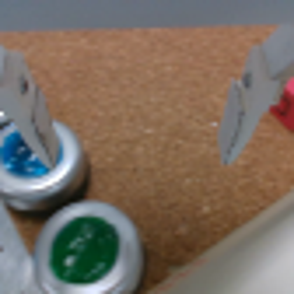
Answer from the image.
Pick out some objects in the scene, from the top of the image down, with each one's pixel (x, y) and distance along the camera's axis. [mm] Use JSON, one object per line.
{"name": "silver jar with blue center", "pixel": [26, 183], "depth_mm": 246}
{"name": "silver jar with green center", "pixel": [89, 246], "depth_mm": 219}

